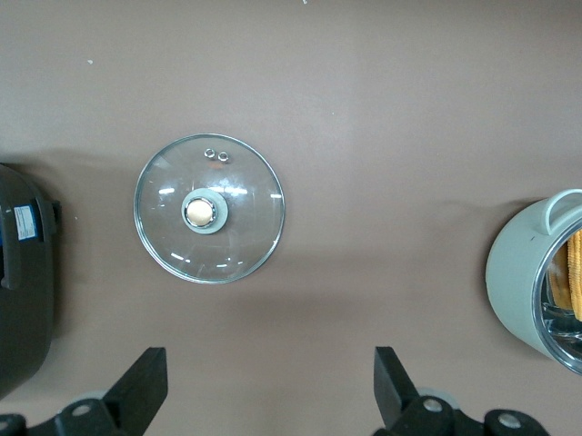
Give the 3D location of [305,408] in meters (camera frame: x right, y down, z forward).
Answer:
(0.019, 0.315, 0.593)

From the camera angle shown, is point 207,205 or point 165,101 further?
point 165,101

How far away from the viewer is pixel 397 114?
53.9cm

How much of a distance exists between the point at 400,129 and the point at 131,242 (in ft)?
1.511

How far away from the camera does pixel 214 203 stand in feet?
1.676

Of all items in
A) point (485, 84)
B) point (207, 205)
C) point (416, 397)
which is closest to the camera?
point (416, 397)

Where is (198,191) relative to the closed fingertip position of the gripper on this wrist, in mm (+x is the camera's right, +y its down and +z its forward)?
(-130, -108, 357)

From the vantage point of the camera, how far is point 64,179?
1.809 feet

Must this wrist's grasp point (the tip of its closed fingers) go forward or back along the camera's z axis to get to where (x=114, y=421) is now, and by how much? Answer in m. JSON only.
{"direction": "back", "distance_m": 0.058}

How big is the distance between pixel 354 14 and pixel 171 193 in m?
0.389

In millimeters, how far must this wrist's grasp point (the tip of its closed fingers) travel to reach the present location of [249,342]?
443

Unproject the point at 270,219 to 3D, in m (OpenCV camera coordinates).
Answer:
(-0.037, -0.004, 0.557)

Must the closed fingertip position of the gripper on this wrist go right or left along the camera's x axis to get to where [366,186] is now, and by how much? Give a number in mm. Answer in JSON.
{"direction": "right", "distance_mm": 123}

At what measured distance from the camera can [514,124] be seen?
540mm

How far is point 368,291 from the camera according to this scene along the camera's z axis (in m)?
0.570

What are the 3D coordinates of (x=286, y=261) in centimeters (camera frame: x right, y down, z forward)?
(-1.1, 6.3, 56.6)

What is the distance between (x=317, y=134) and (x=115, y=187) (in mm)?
329

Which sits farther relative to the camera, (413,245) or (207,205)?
(413,245)

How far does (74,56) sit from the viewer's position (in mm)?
529

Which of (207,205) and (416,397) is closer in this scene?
(416,397)

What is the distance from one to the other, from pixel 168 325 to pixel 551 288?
0.600 metres

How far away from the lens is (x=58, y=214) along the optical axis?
0.550 meters

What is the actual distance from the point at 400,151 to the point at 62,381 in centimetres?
67.5

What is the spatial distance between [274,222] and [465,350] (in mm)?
381

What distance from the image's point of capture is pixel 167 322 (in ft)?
1.895

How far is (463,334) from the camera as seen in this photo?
57.8 cm

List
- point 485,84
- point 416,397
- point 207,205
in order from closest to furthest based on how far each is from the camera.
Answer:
point 416,397 < point 207,205 < point 485,84
